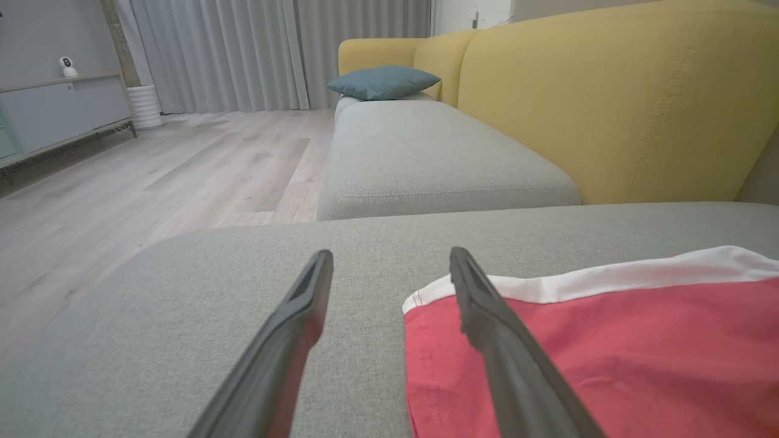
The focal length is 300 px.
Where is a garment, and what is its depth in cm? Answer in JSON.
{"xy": [655, 329], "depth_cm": 20.4}
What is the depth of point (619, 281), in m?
0.23
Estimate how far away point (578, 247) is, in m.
0.33
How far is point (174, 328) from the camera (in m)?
0.25
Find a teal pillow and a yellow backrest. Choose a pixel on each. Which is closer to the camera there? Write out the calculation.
Teal pillow: at (387, 83), depth ≈ 153.6 cm
Yellow backrest: at (631, 89), depth ≈ 53.7 cm
Comparison: 53.7 < 153.6
Closer to the camera: yellow backrest
